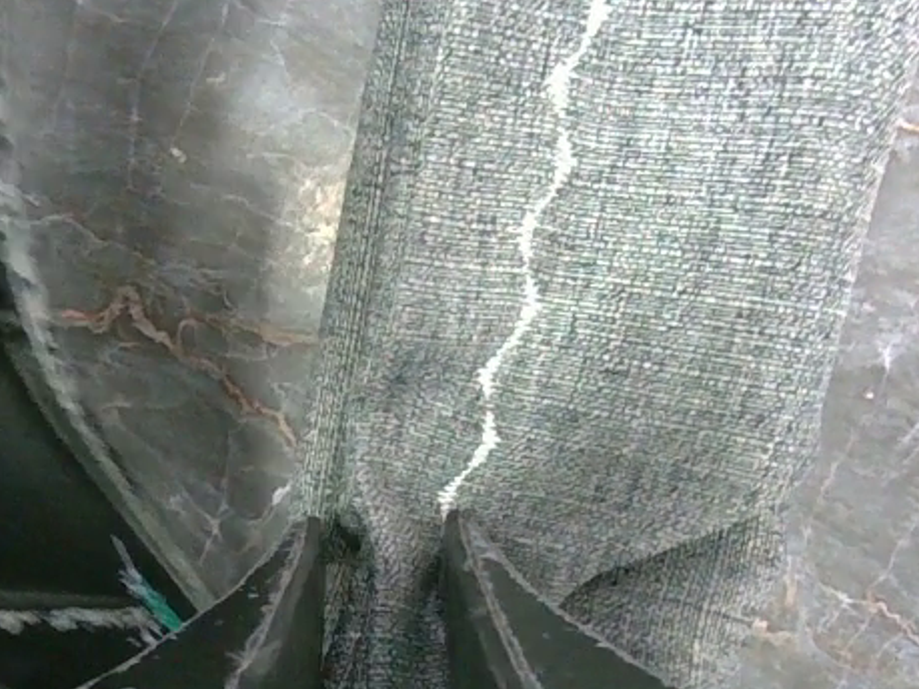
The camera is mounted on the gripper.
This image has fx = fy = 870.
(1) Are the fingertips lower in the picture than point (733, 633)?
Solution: no
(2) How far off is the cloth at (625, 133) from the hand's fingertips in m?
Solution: 0.078 m
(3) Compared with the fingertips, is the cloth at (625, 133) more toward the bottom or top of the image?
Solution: top
